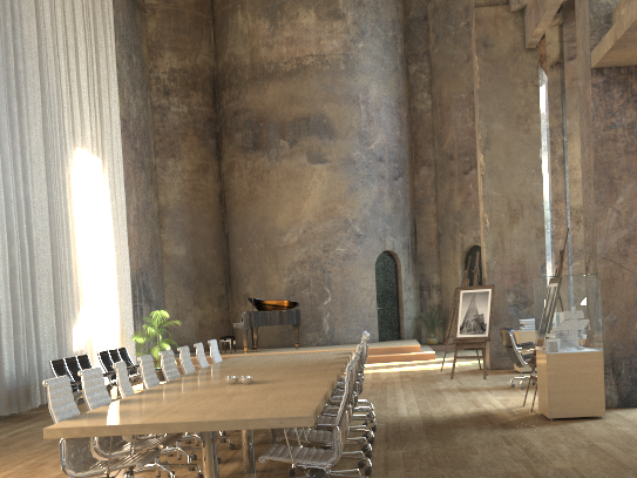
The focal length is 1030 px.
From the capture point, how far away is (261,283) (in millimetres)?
26091

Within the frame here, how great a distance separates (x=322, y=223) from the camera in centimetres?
2562

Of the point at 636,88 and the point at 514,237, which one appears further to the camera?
the point at 514,237

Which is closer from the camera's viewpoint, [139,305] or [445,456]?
[445,456]

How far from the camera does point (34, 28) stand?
1704 cm

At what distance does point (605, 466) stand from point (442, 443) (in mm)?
2072

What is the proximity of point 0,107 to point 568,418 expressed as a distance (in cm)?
919

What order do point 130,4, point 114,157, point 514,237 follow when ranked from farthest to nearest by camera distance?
point 130,4 > point 114,157 > point 514,237

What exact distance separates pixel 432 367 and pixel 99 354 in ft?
23.4

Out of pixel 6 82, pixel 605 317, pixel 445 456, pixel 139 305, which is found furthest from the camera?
pixel 139 305

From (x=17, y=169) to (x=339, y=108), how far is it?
11663 mm

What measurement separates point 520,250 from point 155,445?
1274 cm

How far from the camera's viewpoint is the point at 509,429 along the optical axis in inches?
413

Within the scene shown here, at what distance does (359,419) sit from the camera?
432 inches

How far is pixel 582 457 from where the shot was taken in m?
8.46

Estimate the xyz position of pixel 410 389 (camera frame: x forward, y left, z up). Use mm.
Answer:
(15761, -1412, -2308)

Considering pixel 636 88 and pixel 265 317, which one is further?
pixel 265 317

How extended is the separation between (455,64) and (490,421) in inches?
653

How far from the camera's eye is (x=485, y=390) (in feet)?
48.8

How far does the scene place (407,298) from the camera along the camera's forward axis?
26.6m

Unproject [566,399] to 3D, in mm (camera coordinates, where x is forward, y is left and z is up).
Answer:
(10939, -2641, -1713)

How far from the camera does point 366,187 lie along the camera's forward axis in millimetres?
25943

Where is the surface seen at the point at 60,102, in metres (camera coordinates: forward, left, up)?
(17.95, 4.41, 2.29)
